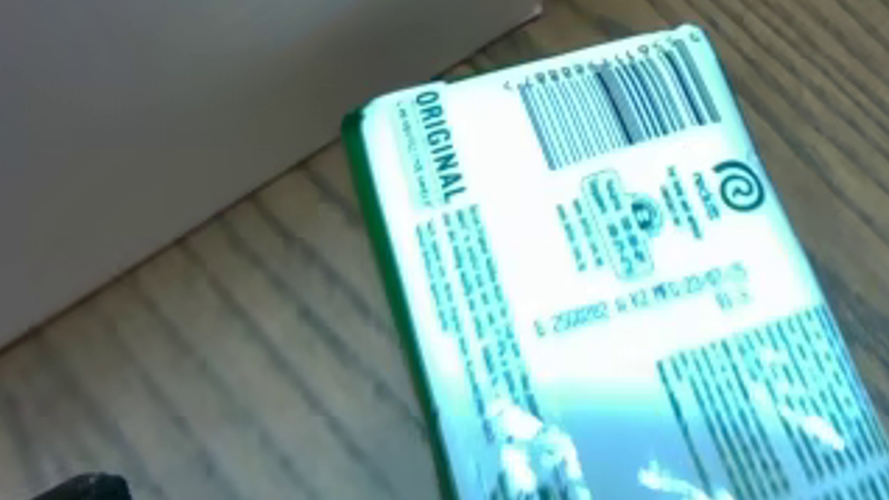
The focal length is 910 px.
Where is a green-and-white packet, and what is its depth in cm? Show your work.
Pixel: (635, 375)
Edges: (432, 437), (839, 337)
Apparent size = √((839 − 432)² + (437 − 337)²) = 419 px
Real size ≈ 5.2 cm
Distance = focal length × real size / apparent size = 910 × 5.2 / 419 = 11.3 cm
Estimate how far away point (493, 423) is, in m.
0.109
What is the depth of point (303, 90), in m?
0.136
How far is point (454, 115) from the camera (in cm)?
12.4
